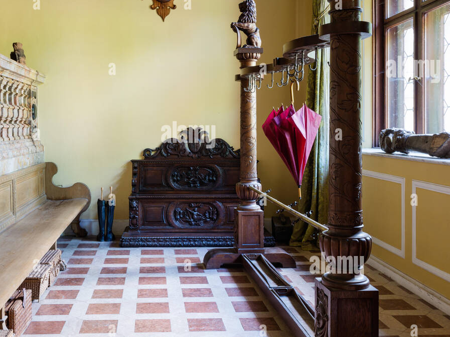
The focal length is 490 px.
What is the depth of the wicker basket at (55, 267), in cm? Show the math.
Opposite edges: (59, 248), (48, 285)
True size ≈ 32.4 cm
Apparent size = √((59 - 48)² + (285 - 248)²) = 39 px
Depth = focal length × true size / apparent size = 490 × 32.4 / 39 = 407.1 cm
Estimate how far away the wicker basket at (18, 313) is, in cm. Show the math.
Opposite edges: (18, 289), (19, 336)
True size ≈ 27.9 cm
Apparent size = √((19 - 18)² + (336 - 289)²) = 47 px
Depth = focal length × true size / apparent size = 490 × 27.9 / 47 = 290.9 cm
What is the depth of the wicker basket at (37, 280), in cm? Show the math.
Opposite edges: (52, 266), (31, 296)
True size ≈ 26.0 cm
Apparent size = √((52 - 31)² + (296 - 266)²) = 37 px
Depth = focal length × true size / apparent size = 490 × 26.0 / 37 = 344.3 cm
